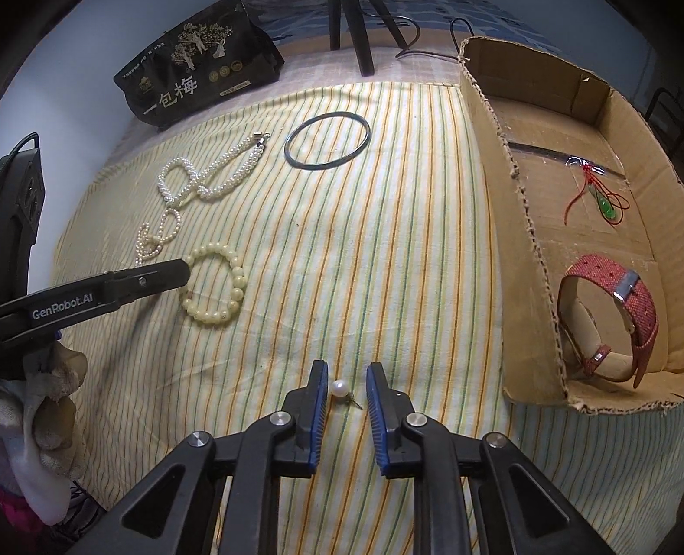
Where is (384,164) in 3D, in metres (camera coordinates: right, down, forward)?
(0.029, -0.078, 0.170)

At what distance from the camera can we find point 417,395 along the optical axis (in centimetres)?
11.5

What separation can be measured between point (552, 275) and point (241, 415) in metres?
0.191

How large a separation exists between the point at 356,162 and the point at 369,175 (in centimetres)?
1.8

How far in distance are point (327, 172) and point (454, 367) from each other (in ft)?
0.485

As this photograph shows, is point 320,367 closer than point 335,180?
Yes

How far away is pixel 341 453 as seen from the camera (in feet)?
0.363

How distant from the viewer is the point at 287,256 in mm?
159

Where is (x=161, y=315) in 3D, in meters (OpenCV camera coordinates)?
(-0.137, 0.026, 0.168)

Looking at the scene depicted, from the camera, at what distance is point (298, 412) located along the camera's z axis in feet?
0.257

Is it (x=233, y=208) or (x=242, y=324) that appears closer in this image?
(x=242, y=324)

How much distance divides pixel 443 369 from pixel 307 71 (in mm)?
362

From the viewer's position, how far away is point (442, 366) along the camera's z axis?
0.117m

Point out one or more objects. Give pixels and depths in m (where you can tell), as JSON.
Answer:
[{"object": "red watch", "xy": [609, 317]}, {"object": "pearl stud earring", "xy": [340, 389], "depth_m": 0.119}, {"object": "cardboard box", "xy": [527, 239], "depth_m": 0.073}, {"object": "black snack bag", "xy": [197, 70]}, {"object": "bracelet", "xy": [215, 285]}]

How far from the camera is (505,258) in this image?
0.110 metres

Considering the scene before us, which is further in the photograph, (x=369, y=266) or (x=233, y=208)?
(x=233, y=208)

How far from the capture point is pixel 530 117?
0.514 feet

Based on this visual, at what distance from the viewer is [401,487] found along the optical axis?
9.7 cm
